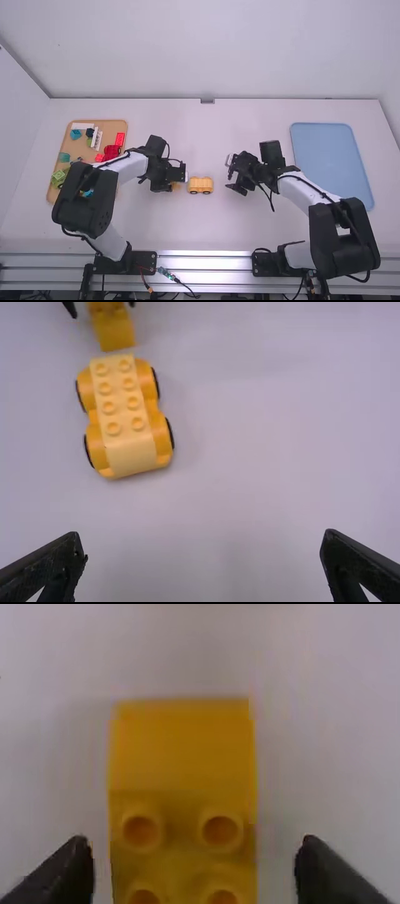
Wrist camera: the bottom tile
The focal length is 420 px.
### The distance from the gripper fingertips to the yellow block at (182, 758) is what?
2.6 cm, roughly.

